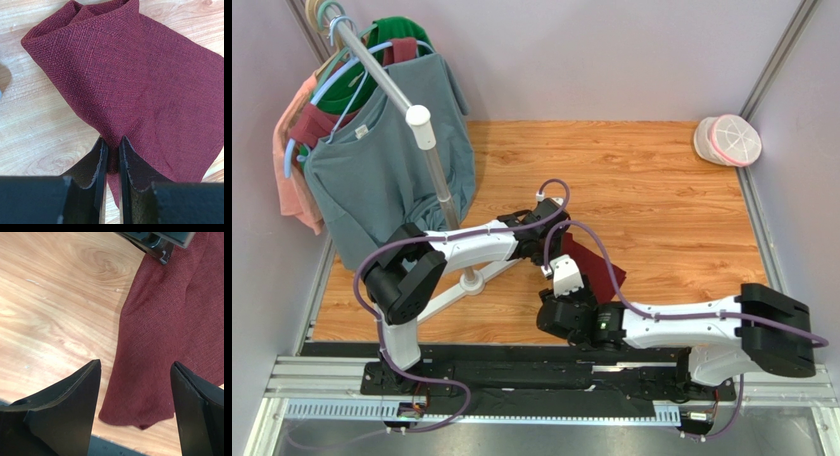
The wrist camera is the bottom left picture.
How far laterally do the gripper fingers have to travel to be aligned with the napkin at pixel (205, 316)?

7.7 cm right or so.

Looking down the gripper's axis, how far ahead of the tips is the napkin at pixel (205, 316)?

Close to 8.0 cm.

